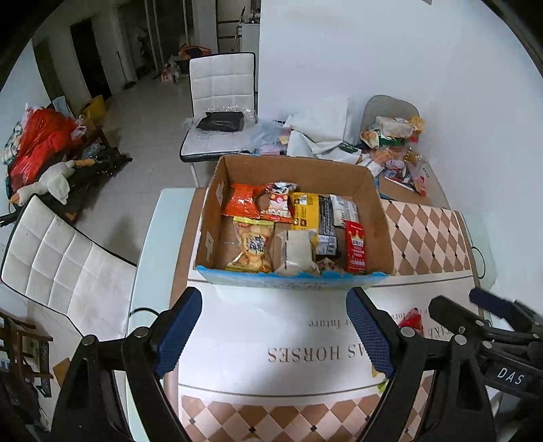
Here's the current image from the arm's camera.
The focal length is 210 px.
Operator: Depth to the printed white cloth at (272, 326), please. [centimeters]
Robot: 35.2 centimeters
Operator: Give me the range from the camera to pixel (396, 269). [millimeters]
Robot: 424 millimeters
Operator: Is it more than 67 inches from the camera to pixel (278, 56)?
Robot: No
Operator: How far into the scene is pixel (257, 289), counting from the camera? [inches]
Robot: 15.1 inches
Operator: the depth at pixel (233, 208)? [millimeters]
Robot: 431 millimeters
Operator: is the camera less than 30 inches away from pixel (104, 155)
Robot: No
